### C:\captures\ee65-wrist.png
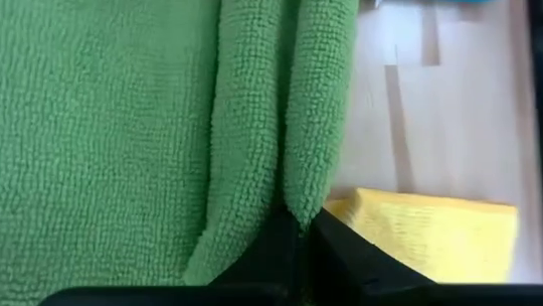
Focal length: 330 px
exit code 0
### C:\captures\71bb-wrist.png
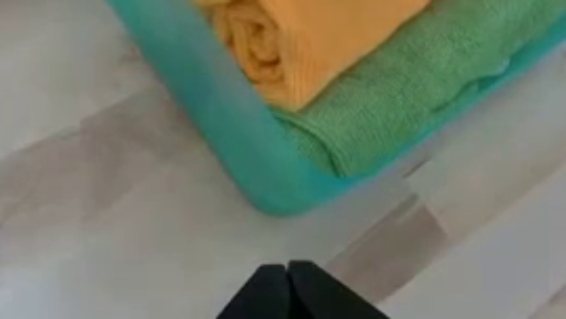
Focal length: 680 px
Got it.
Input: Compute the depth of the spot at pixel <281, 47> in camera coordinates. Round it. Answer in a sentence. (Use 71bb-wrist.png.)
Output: It's about 24 cm away.
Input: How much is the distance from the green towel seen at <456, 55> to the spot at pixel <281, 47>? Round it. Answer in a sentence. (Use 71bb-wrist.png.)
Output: That's roughly 8 cm.
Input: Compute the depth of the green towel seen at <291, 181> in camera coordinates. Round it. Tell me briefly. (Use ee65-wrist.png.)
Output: Roughly 10 cm from the viewpoint.
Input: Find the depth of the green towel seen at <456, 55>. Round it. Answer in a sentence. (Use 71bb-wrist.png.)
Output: I'd estimate 29 cm.
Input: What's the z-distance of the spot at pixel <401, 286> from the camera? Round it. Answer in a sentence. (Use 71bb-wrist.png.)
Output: That's 30 cm.
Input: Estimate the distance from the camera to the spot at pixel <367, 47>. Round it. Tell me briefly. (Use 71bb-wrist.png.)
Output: Roughly 27 cm from the viewpoint.
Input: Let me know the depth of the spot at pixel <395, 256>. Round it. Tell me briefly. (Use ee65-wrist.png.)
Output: Close to 16 cm.
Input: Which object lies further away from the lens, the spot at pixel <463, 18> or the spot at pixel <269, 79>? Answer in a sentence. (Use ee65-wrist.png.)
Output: The farther one is the spot at pixel <463, 18>.
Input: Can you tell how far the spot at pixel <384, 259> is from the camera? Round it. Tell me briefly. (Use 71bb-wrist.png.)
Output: Depth: 30 cm.
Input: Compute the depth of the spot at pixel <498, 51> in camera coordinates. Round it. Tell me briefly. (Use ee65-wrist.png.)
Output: About 21 cm from the camera.
